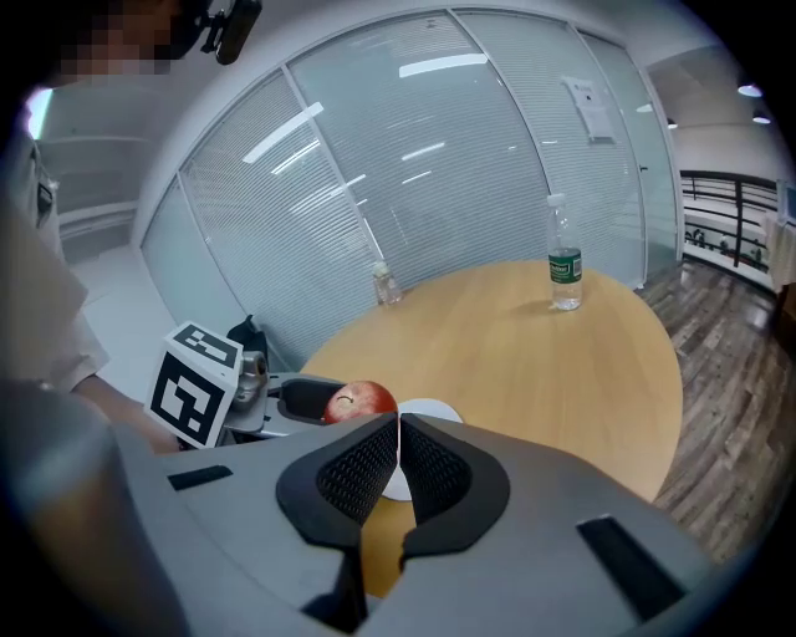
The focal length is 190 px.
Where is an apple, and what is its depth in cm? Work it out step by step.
Pixel: (363, 397)
Edge pixels: (326, 406), (390, 393)
Size in the image = sqrt((390 - 326)**2 + (406 - 393)**2) = 65 px
Physical size ~ 6.6 cm
Depth = focal length * physical size / size in the image = 190 * 6.6 / 65 = 19.3 cm
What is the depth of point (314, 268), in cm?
99.8
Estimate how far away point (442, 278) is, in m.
0.849
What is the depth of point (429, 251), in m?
0.956
